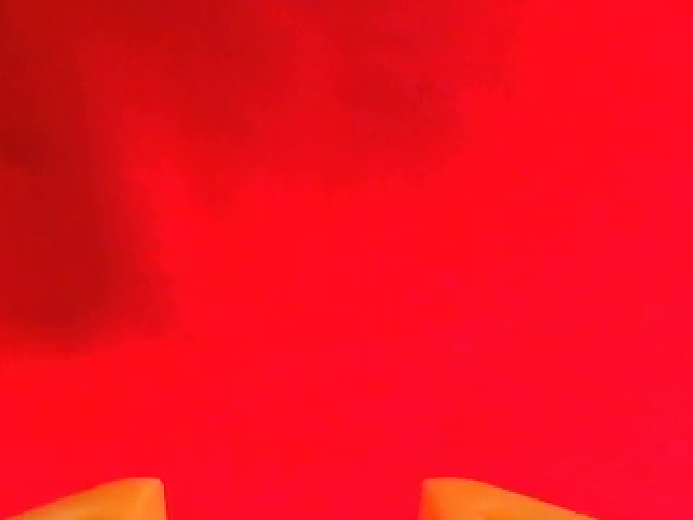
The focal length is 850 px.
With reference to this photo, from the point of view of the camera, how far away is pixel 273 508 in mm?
130

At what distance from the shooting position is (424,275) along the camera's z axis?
0.12 m

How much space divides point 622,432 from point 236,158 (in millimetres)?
83

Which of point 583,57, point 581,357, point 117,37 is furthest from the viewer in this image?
point 581,357

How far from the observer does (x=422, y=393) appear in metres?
0.13

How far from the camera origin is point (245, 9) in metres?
0.10

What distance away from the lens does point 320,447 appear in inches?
5.05

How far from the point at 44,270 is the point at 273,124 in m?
0.03

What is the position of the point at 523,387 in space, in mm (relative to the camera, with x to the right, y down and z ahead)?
(27, 20, 136)

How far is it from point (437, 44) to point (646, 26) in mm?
31

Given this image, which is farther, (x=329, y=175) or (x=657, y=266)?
(x=657, y=266)

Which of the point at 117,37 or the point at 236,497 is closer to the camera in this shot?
the point at 117,37

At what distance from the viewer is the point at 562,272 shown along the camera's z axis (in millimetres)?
129

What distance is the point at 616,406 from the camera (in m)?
0.14

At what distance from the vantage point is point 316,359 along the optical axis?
4.77 inches

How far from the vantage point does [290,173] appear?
4.21 inches

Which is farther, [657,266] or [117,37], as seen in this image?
[657,266]

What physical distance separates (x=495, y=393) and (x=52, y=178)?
0.07 meters

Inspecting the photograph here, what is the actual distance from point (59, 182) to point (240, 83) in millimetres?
24

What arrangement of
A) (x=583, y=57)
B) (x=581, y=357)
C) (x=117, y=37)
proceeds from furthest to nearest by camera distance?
(x=581, y=357) > (x=583, y=57) > (x=117, y=37)

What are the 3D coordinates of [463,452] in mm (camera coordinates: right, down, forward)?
(18, 30, 137)

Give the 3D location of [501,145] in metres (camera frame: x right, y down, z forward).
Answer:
(0.021, -0.016, 0.117)

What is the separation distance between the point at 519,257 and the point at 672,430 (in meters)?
0.05
